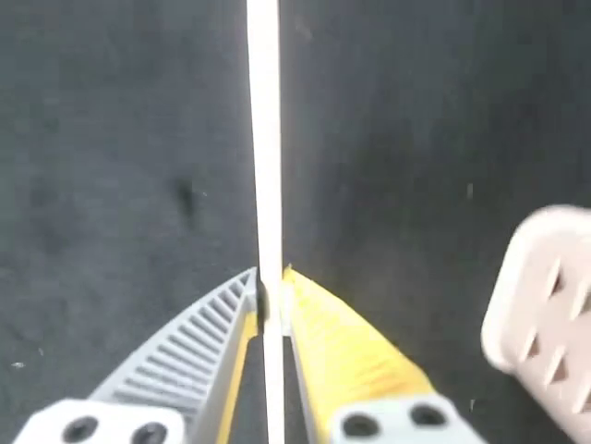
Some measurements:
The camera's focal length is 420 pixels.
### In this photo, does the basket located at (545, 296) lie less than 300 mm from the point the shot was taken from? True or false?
True

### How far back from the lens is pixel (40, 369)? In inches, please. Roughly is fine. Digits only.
8

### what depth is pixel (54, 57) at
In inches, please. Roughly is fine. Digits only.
6

